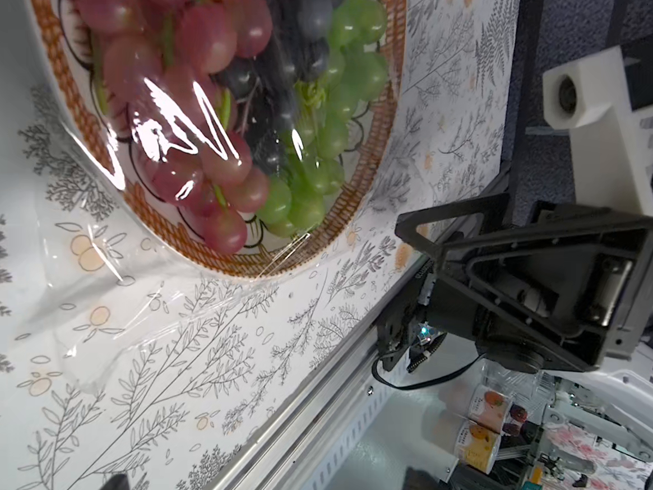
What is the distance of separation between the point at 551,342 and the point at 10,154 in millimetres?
239

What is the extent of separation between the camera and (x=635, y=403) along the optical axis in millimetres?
365

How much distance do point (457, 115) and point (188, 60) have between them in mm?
380

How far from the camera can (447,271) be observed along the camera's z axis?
0.196 m

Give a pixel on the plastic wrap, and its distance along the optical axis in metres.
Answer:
[175, 132], 0.121 metres

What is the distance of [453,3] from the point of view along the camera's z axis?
1.237 feet

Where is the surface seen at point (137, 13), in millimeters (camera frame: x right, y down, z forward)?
(-58, -66, 112)

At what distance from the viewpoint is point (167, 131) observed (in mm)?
120

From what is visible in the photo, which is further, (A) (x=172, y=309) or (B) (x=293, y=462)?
(B) (x=293, y=462)

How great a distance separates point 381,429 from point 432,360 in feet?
0.404

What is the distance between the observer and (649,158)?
0.222m

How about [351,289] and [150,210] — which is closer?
[150,210]

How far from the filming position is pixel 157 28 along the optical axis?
0.114 metres

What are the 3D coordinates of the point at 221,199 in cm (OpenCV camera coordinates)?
(-4.1, -1.6, 14.3)

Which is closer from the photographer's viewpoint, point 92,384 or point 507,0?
point 92,384

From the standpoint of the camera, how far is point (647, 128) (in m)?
0.222

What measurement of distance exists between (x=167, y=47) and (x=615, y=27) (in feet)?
1.989

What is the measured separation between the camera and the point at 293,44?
0.484 ft
